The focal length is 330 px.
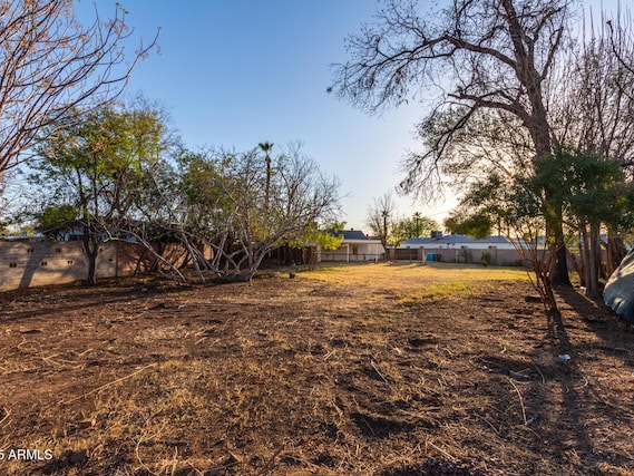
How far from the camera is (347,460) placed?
1968 mm

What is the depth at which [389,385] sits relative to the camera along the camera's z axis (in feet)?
10.1

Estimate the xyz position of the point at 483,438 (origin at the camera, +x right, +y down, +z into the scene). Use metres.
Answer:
(1.10, 1.33, 2.14)

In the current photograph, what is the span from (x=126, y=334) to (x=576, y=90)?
9.03 m

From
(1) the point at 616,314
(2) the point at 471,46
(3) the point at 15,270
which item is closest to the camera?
(1) the point at 616,314

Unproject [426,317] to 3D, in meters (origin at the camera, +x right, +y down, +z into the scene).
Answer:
(2.05, 1.49, 6.11)

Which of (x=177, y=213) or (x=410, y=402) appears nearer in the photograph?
(x=410, y=402)

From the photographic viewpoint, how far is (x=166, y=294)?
29.8 ft

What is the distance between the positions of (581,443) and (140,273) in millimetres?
15312

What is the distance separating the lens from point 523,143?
23.1 ft

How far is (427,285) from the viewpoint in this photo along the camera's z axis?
1101 cm

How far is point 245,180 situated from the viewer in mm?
10465

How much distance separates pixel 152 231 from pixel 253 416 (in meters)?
11.0

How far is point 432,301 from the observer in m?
7.81

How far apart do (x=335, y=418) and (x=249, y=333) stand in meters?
2.83

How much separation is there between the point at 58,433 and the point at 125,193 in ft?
31.0

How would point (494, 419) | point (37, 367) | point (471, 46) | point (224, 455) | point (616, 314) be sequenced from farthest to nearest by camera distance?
point (471, 46) → point (616, 314) → point (37, 367) → point (494, 419) → point (224, 455)

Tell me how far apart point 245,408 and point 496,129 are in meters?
7.91

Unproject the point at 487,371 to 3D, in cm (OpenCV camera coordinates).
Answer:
(178, 140, 337)

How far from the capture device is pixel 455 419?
241 cm

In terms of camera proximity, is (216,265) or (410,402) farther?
(216,265)

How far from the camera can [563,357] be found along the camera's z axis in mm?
3745

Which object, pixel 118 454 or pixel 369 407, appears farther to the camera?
pixel 369 407
